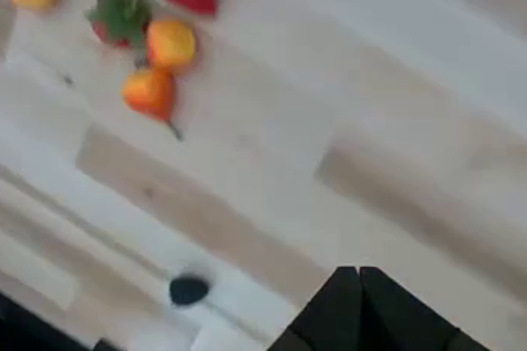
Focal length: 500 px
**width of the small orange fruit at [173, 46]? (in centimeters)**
2.8

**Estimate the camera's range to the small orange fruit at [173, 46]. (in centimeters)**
28.9

